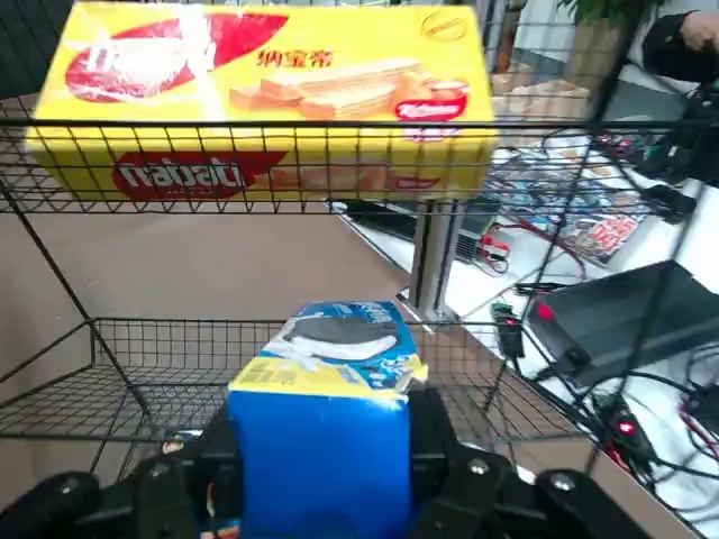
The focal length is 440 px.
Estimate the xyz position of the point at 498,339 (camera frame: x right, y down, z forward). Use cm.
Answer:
(18.6, 9.0, 59.8)

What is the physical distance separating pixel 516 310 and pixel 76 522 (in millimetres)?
622

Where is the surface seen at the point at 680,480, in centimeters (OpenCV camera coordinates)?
(34.2, 22.3, 46.5)

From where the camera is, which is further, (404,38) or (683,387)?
(683,387)

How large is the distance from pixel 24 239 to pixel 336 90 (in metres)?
0.78

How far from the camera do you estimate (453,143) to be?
178 millimetres

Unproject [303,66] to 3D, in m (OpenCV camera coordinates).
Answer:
(-0.027, -0.095, 0.199)

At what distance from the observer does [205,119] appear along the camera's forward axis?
18.4 cm

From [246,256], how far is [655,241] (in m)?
0.70

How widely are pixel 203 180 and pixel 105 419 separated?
0.44 meters

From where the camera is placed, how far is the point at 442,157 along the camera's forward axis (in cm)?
18.3

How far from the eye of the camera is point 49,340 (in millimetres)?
583

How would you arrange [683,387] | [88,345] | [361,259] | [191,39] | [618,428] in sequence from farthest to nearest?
[361,259]
[88,345]
[683,387]
[618,428]
[191,39]

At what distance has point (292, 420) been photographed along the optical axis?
109 mm

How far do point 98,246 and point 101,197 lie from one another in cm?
61.7

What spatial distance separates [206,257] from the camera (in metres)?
0.71

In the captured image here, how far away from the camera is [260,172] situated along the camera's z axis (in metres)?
0.19

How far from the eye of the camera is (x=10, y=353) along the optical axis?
0.57 metres

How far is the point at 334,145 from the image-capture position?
178 millimetres

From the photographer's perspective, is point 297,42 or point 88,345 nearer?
point 297,42

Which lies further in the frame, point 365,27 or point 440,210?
point 440,210

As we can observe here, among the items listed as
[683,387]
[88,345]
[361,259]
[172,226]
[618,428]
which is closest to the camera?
[618,428]

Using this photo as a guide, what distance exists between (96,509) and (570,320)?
568 millimetres
